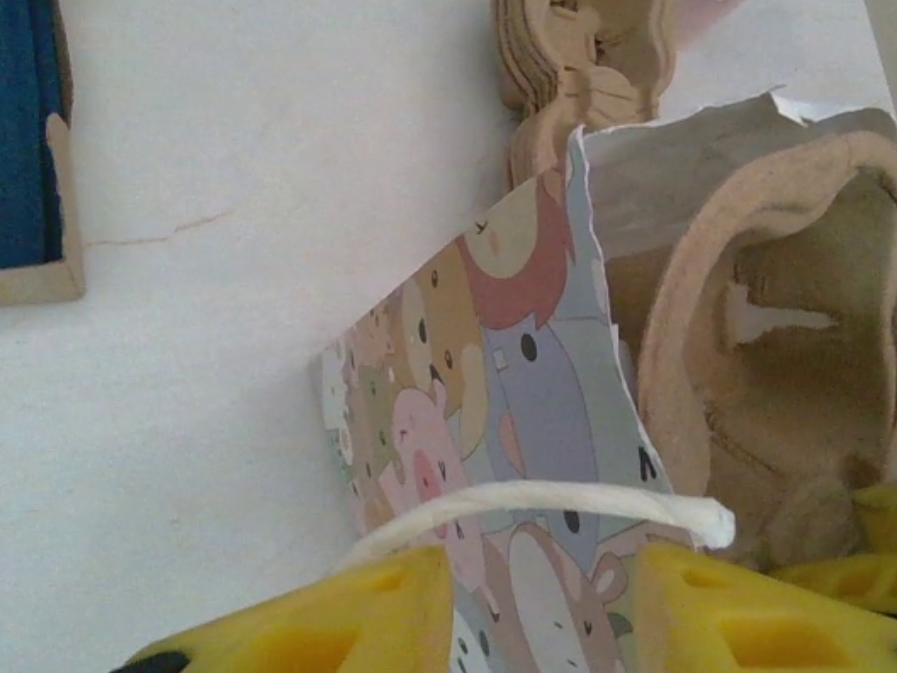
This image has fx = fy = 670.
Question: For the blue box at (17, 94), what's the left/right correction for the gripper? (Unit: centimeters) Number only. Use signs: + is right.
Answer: -22.8

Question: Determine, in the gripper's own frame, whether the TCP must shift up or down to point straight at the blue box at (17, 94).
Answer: up

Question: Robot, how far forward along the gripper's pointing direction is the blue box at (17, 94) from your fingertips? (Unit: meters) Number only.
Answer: 0.236

